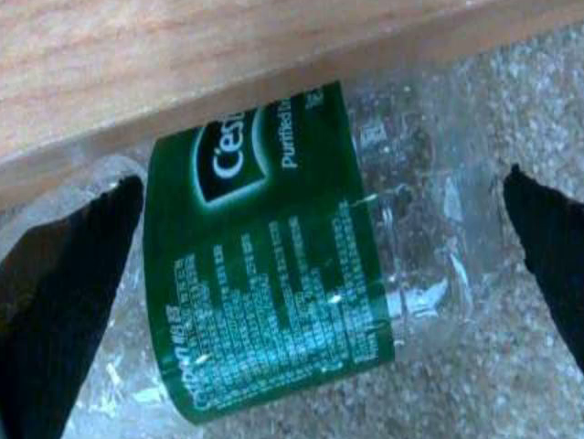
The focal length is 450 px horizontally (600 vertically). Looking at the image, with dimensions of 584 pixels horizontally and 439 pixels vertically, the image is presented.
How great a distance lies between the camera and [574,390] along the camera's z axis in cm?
14.5

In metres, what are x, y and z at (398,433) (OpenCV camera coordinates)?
(0.035, 0.053, 0.150)

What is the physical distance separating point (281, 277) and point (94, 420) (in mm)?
98

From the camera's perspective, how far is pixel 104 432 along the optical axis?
0.159 meters

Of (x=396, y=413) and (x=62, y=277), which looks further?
(x=396, y=413)

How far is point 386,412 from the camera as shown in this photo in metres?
0.151

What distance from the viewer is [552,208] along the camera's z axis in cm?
10.5

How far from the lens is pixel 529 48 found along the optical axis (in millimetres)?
155

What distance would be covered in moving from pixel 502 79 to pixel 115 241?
0.436ft

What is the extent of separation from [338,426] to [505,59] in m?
0.112

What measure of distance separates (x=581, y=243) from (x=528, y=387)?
0.215ft

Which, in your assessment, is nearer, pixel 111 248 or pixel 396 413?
pixel 111 248

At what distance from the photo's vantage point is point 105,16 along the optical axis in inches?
3.72

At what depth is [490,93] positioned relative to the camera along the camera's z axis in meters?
0.155

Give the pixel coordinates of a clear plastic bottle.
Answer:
(281, 248)

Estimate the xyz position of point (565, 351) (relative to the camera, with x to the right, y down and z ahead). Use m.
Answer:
(0.089, 0.032, 0.146)

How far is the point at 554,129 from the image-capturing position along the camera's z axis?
0.152 m

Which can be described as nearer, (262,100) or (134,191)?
(262,100)
